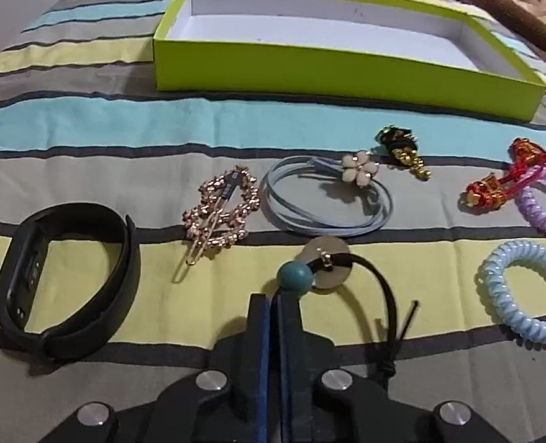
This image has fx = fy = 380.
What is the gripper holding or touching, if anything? Its tips are at a black cord with a teal bead and a round disc, and it seems to be gripping the cord.
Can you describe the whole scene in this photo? Several bracelets, hair ties and small pieces of jewellery are spread out on a striped cloth in grey, yellow, light blue and black. An open box with lime-green sides and a white inside sits behind them. A dark gripper reaches in from the bottom edge.
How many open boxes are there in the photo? There is one open box.
Depth of the spot at pixel (10, 93) from the viewer (centimeters)? Digits only. 21.0
From the camera, how far is the point at (41, 126) (centimeters)? Digits only. 18.9
